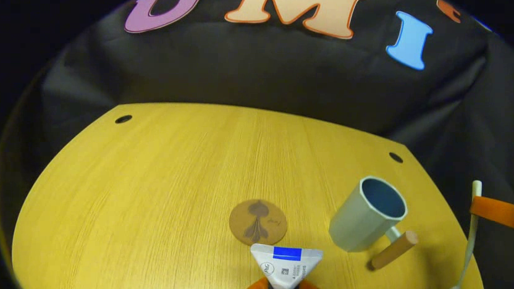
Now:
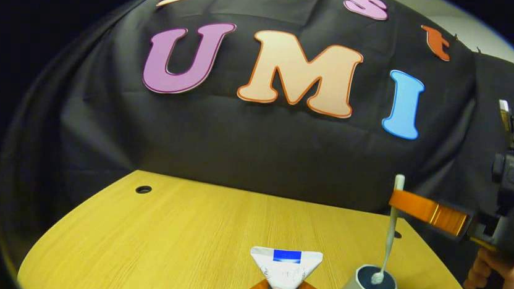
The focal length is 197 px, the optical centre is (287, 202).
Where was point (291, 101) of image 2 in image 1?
[285, 21]
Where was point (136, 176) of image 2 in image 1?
[117, 110]
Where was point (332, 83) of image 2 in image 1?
[332, 9]
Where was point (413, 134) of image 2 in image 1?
[420, 66]
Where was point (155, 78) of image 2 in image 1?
[137, 23]
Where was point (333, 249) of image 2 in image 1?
[333, 169]
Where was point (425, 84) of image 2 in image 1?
[434, 29]
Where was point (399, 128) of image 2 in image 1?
[405, 57]
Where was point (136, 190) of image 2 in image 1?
[116, 121]
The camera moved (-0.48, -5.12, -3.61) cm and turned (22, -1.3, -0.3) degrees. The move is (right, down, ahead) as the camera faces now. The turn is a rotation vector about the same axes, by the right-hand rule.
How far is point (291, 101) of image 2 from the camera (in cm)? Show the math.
Match in image 1: (285, 21)
Lens distortion: too large to triangulate
Estimated depth ≈ 51.8 cm
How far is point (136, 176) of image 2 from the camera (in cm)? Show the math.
Match in image 1: (117, 110)
Lens distortion: too large to triangulate
Estimated depth ≈ 54.7 cm
